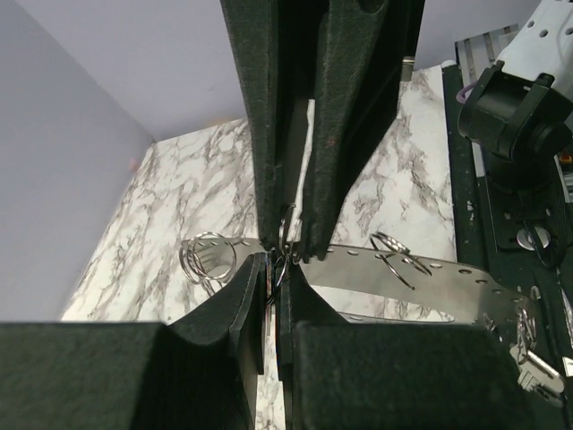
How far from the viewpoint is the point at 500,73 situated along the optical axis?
0.330 m

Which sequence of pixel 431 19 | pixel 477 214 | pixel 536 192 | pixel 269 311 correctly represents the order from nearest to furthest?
1. pixel 269 311
2. pixel 536 192
3. pixel 477 214
4. pixel 431 19

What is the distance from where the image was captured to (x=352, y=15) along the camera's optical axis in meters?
0.096

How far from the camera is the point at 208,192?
2.252ft

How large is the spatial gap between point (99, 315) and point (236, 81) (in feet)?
1.756

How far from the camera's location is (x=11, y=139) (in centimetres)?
64.0

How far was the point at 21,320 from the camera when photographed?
24.74 inches

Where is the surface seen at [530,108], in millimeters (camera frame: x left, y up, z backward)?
(-211, 97, -304)

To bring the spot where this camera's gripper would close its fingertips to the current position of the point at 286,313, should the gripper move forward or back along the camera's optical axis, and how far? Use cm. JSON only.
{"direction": "back", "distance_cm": 6.1}

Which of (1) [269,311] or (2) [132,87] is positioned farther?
(2) [132,87]

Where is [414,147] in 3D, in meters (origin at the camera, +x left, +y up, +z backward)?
(-0.187, 0.108, -0.525)

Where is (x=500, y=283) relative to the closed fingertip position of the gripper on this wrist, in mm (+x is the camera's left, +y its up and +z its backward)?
(-233, -50, -223)

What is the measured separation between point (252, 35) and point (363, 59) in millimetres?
33

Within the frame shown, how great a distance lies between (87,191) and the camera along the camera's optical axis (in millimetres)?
762

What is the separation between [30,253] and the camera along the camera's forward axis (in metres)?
0.652

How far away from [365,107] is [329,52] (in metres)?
0.029

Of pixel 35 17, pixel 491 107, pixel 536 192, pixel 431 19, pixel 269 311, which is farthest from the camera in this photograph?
pixel 35 17

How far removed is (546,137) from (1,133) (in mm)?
819

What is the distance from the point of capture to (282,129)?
0.117m

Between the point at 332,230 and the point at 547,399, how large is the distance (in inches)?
12.22

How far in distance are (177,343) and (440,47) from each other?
2.339 ft

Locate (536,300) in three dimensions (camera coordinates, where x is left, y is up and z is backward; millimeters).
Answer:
(-248, -81, -348)

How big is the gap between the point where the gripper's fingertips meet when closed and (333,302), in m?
0.311

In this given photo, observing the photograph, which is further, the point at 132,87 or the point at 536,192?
the point at 132,87

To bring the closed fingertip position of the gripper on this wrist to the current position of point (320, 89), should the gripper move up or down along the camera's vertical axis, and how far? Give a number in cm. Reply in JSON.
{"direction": "up", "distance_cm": 5.8}

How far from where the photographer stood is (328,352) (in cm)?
3.3

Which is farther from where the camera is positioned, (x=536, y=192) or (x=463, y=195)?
(x=463, y=195)
